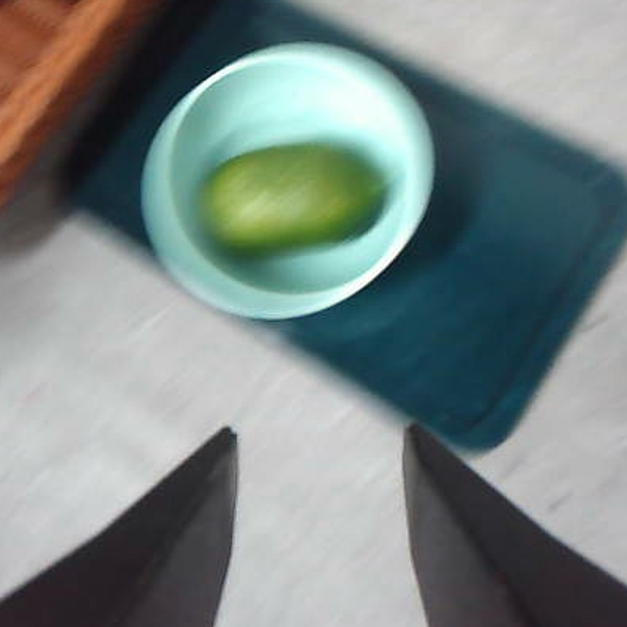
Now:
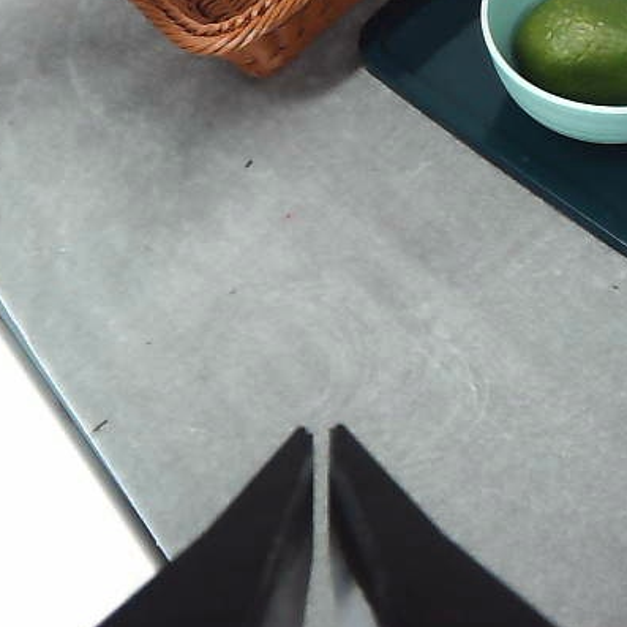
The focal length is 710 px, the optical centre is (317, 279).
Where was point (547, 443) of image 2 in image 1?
[303, 584]
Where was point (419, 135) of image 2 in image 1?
[141, 286]
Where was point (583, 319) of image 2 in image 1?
[316, 460]
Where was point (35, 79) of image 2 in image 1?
out of view
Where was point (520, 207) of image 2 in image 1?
[247, 353]
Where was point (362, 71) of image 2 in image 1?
[70, 218]
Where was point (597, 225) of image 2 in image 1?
[314, 366]
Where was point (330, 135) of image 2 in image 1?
[53, 298]
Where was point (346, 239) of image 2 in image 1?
[93, 414]
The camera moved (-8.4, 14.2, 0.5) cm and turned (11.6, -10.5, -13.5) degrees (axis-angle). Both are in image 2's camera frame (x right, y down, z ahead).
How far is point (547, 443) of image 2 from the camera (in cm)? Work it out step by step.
In image 1: (303, 584)
Lens distortion: small
With the camera's turn undone = (303, 584) rotated by (-11.6, 10.5, 13.5) degrees = (341, 776)
Parallax in y = 776 − 443 = 333 px
Pixels from centre = 776 − 279 = 497 px
Depth = (focal length × move down − pixels from centre × move ahead) / parallax = (710 × 14.2 − 497 × 0.5) / 333 = (10082 − 248.5) / 333 = 9833.5 / 333 = 29.5 cm
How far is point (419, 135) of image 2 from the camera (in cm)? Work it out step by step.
In image 1: (141, 286)
Lens distortion: small
With the camera's turn undone = (141, 286) rotated by (-11.6, 10.5, 13.5) degrees = (258, 403)
Parallax in y = 403 − 135 = 268 px
Pixels from centre = 403 − 279 = 124 px
Depth = (focal length × move down − pixels from centre × move ahead) / parallax = (710 × 14.2 − 124 × 0.5) / 268 = (10082 − 62) / 268 = 10020 / 268 = 37.4 cm
